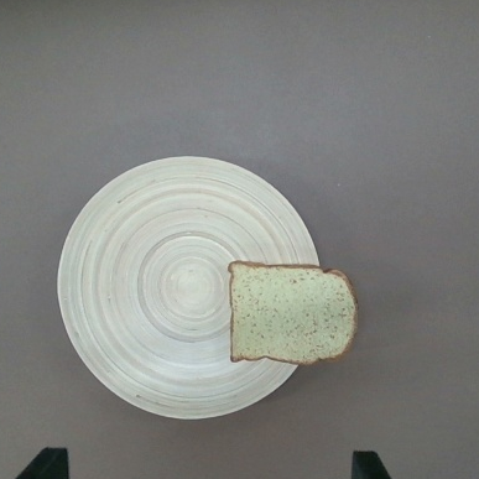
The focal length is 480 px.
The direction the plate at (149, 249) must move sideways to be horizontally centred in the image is right.
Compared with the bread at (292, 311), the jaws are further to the left in the image.
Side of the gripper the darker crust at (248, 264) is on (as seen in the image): right
